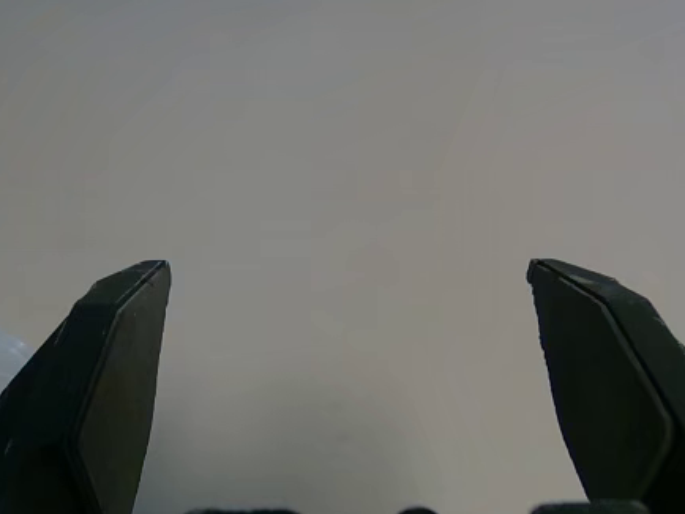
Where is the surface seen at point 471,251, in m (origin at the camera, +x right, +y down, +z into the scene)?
(0.065, -0.003, 0.322)

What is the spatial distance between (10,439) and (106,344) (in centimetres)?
2.0

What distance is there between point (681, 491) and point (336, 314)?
22.0 cm

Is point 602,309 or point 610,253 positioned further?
point 610,253

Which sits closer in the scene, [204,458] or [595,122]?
[204,458]

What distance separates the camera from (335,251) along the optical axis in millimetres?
328

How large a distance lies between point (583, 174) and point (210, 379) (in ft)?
0.776

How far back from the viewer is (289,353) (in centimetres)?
28.3

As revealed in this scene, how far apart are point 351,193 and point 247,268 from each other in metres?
0.079

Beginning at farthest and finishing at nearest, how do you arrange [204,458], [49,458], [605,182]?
[605,182]
[204,458]
[49,458]

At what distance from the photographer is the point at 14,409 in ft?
0.259

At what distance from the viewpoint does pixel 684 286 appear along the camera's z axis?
0.981 feet

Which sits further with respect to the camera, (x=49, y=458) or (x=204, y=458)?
(x=204, y=458)

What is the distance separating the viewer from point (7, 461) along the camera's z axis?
2.83 inches

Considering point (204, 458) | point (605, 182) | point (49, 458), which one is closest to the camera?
point (49, 458)

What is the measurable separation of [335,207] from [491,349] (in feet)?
0.406

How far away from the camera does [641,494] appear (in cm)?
8.6

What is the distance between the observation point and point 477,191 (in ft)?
1.166

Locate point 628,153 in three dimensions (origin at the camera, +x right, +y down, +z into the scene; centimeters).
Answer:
(16.7, -6.1, 37.2)

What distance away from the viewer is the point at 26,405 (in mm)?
80

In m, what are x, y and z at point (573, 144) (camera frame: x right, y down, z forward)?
(0.139, -0.068, 0.381)

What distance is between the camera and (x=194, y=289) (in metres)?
0.315

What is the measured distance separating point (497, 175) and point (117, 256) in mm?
220
